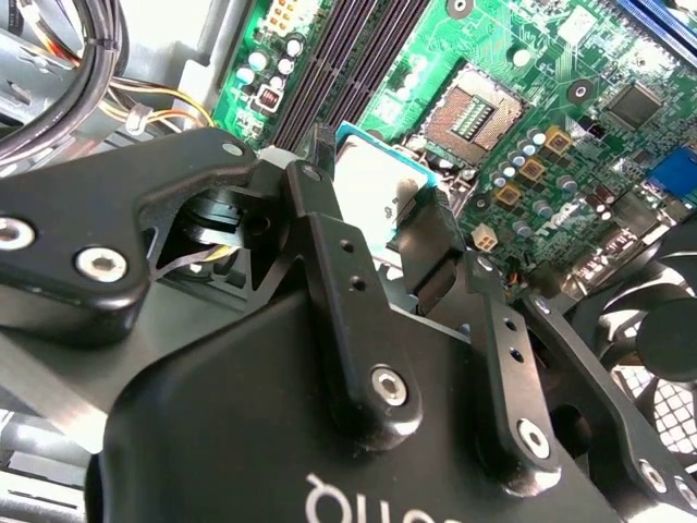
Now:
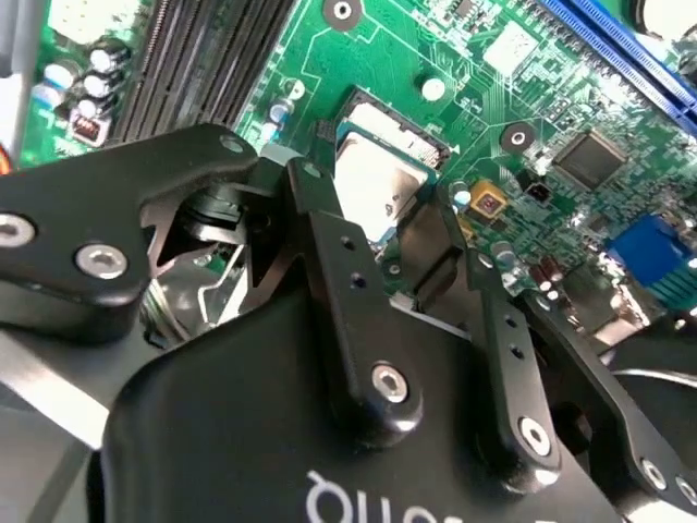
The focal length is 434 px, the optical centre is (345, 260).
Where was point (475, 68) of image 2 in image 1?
[551, 40]
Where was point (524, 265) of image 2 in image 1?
[582, 195]
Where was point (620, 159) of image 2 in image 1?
[657, 104]
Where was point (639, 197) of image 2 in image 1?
[672, 133]
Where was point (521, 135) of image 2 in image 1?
[582, 89]
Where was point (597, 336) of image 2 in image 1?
[644, 239]
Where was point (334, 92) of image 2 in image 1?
[448, 64]
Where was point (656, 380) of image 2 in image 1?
[693, 257]
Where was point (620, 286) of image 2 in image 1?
[659, 209]
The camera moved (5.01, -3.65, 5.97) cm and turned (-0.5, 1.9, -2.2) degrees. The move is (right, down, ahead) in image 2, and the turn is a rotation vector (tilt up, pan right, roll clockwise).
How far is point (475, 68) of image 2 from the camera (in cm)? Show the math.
Match in image 1: (551, 40)
Lens distortion: small
Corrected for the turn = (551, 40) rotated by (0.5, -1.9, 2.2) degrees = (543, 46)
Parallax in x = 543 - 475 = 68 px
Pixels from centre = 543 - 345 = 198 px
Depth = (focal length * move right - pixels from centre * move ahead) / parallax = (434 * 5.01 - 198 * 5.97) / 68 = (2174.34 - 1182.06) / 68 = 992.28 / 68 = 14.6 cm
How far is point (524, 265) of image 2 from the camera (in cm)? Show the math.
Match in image 1: (582, 195)
Lens distortion: small
Corrected for the turn = (582, 195) rotated by (0.5, -1.9, 2.2) degrees = (566, 201)
Parallax in y = 201 - 265 = -64 px
Pixels from centre = 201 - 260 = -59 px
Depth = (focal length * move down - pixels from centre * move ahead) / parallax = (434 * (-3.65) - (-59) * 5.97) / (-64) = (-1584.1 - (-352.23)) / (-64) = -1231.87 / (-64) = 19.2 cm
